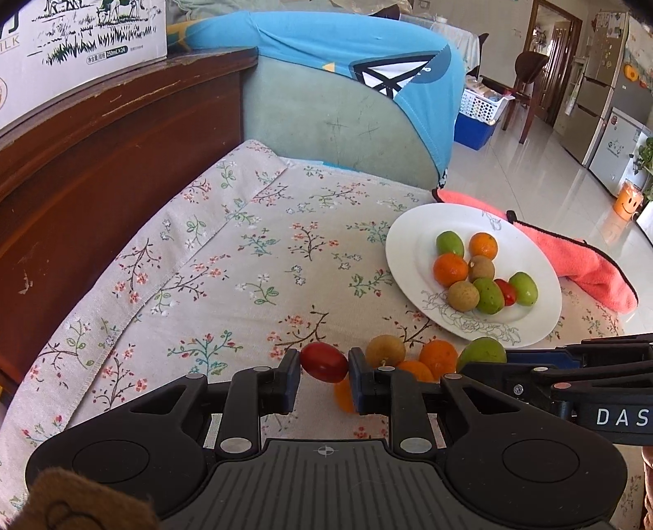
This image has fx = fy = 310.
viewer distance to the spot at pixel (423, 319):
10.0 inches
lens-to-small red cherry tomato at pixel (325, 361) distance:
5.5 inches
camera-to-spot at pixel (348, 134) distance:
17.0 inches
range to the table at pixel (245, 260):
11.5 inches
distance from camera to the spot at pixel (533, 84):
66.4 inches
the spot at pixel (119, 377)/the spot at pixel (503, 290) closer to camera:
the spot at pixel (119, 377)
